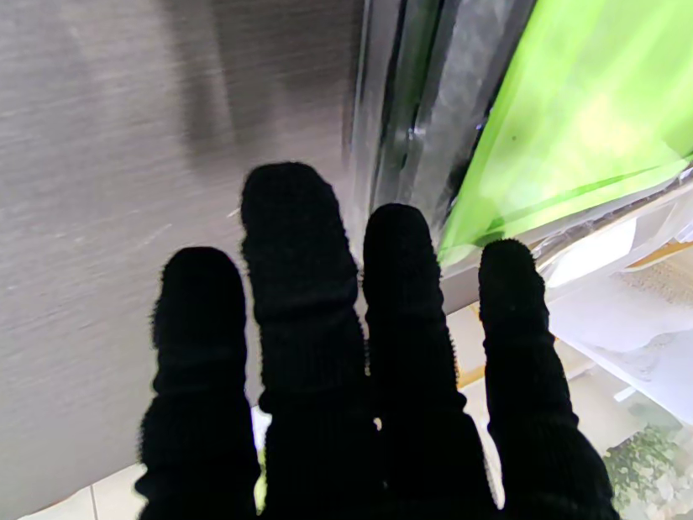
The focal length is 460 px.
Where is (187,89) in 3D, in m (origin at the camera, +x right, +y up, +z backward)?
(-0.041, 0.045, -0.125)

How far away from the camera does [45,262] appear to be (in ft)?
0.519

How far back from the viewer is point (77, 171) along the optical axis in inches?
5.25

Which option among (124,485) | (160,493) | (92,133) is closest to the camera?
(160,493)

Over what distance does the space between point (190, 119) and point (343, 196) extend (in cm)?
7.9

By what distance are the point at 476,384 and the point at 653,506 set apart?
170 millimetres

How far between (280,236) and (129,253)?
0.332 ft

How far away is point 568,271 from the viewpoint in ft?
0.884

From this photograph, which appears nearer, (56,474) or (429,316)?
(429,316)

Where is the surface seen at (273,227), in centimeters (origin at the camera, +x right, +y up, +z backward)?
(-1.4, 0.7, -9.3)

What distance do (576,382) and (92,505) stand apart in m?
0.433

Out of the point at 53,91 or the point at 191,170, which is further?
the point at 191,170

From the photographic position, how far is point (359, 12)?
0.125 meters

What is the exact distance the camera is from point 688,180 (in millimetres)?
235

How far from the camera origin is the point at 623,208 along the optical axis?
8.80 inches

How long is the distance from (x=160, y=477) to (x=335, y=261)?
2.30 inches

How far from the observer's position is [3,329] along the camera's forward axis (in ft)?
0.583

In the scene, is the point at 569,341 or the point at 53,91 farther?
the point at 569,341

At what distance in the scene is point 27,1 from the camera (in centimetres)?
9.5

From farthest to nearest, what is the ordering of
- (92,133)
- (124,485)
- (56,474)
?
(124,485) > (56,474) > (92,133)

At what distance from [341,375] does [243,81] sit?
0.277 feet

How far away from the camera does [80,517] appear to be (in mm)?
396

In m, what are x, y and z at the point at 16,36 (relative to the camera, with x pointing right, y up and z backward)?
(-0.065, 0.045, -0.099)
